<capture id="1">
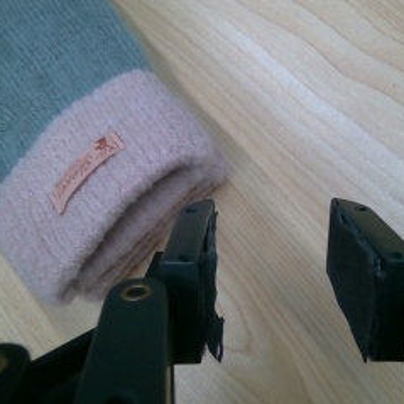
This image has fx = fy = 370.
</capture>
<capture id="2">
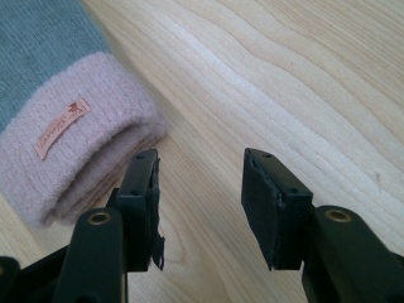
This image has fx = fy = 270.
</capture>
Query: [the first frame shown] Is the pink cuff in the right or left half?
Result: left
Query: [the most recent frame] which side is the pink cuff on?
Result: left
